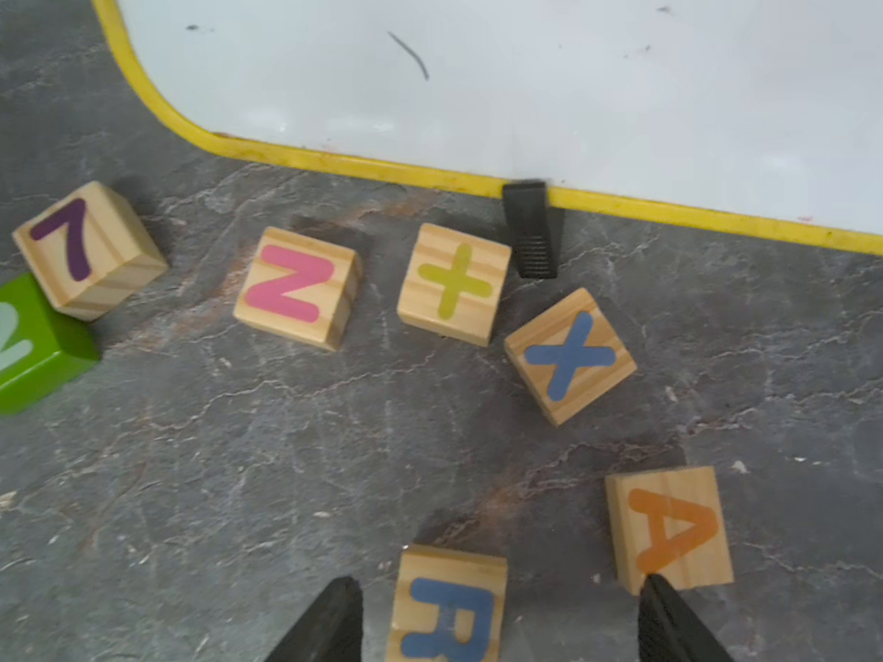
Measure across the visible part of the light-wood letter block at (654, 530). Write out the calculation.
Physical size ≈ 3.2 cm
Edges: (612, 536), (723, 522)
Size in pixels = √((723 - 612)² + (536 - 522)²) = 112 px
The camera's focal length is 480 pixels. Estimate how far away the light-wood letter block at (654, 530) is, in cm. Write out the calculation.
Depth = focal length × physical size / size in pixels = 480 × 3.2 / 112 = 13.7 cm
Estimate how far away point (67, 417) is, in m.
0.151
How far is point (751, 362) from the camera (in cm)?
16.0
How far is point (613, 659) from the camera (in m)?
0.142
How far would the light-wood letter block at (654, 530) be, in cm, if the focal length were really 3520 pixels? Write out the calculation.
Depth = focal length × physical size / size in pixels = 3520 × 3.2 / 112 = 100.6 cm
